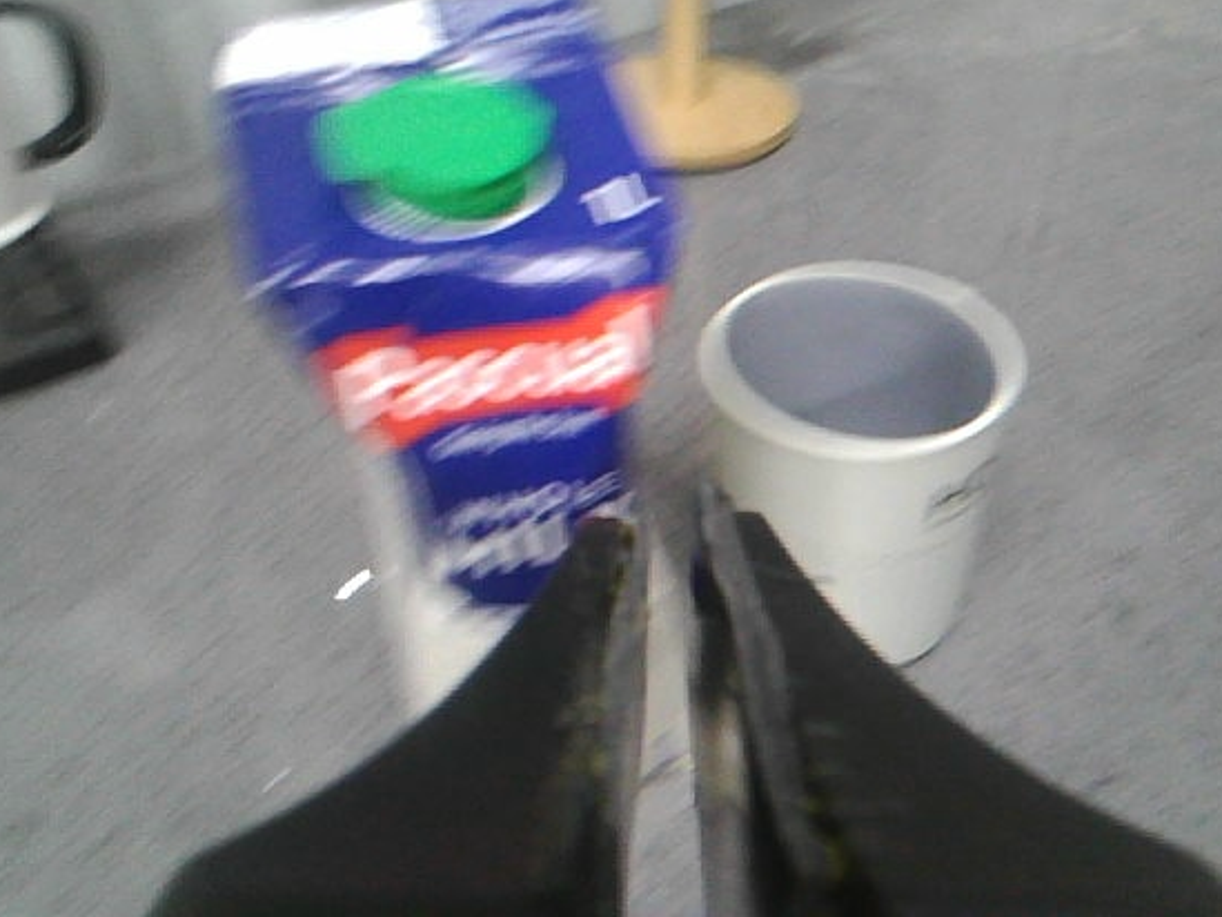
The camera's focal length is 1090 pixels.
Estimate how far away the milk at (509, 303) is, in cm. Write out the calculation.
Physical size ≈ 6.2 cm
Edges: (320, 376), (675, 240)
Apparent size = √((675 − 320)² + (376 − 240)²) = 380 px
Distance from the camera = focal length × physical size ÷ apparent size = 1090 × 6.2 ÷ 380 = 17.8 cm
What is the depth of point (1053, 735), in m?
0.307
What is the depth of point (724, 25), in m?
0.725
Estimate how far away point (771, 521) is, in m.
0.286
